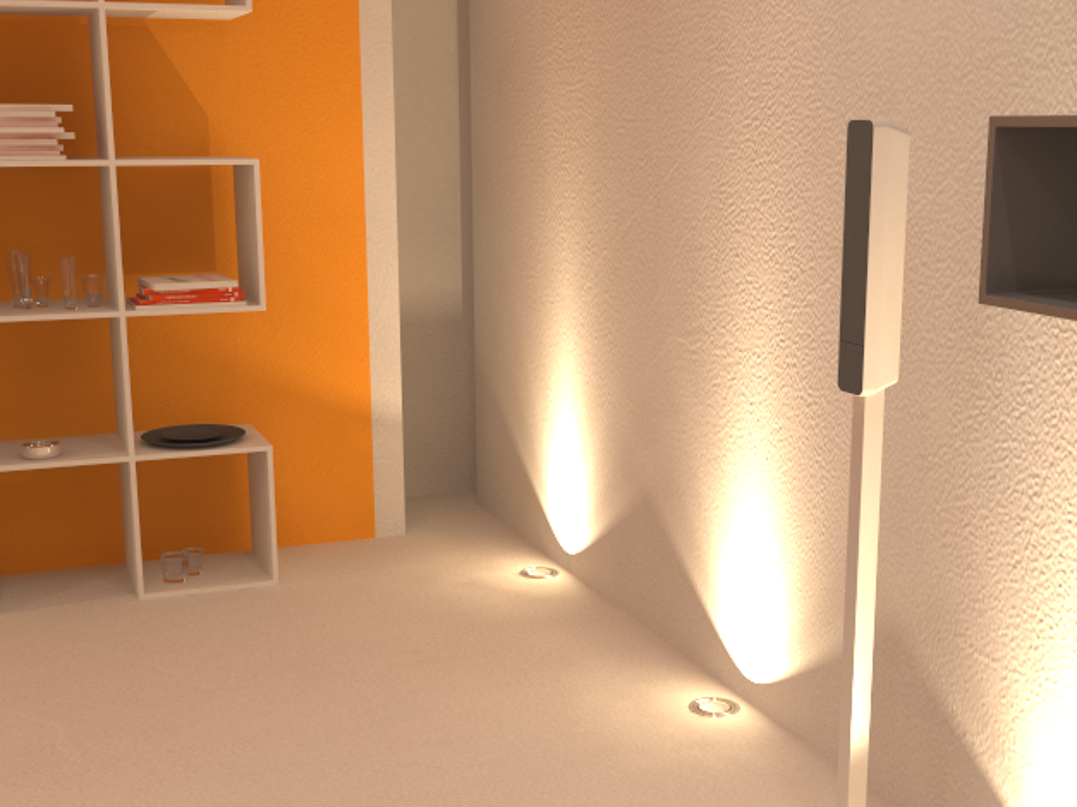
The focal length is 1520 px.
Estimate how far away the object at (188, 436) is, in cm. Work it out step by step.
Opposite edges: (160, 434), (231, 430)
Actual size ≈ 20.4 cm
Size in pixels = √((231 − 160)² + (434 − 430)²) = 71 px
Depth = focal length × actual size / size in pixels = 1520 × 20.4 / 71 = 436.7 cm
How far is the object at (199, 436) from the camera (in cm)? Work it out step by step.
Opposite edges: (140, 436), (242, 436)
Actual size ≈ 29.5 cm
Size in pixels = 242 − 140 = 102 px
Depth = focal length × actual size / size in pixels = 1520 × 29.5 / 102 = 439.6 cm
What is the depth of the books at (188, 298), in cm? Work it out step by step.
Opposite edges: (135, 299), (242, 295)
Actual size ≈ 30.0 cm
Size in pixels = √((242 − 135)² + (299 − 295)²) = 107 px
Depth = focal length × actual size / size in pixels = 1520 × 30.0 / 107 = 426.2 cm
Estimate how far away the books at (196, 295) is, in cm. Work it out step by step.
Opposite edges: (137, 296), (242, 293)
Actual size ≈ 29.4 cm
Size in pixels = √((242 − 137)² + (296 − 293)²) = 105 px
Depth = focal length × actual size / size in pixels = 1520 × 29.4 / 105 = 425.6 cm
